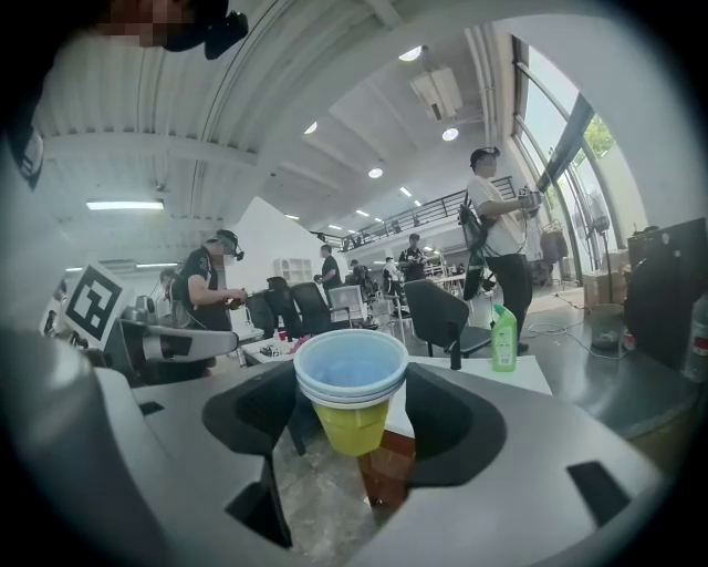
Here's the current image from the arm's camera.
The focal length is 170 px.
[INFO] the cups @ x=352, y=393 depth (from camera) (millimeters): 63
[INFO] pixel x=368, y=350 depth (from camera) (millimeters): 106
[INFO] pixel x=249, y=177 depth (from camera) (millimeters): 1699
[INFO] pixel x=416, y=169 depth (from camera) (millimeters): 5108
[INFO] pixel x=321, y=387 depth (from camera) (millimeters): 65
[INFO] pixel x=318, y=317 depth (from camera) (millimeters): 1784
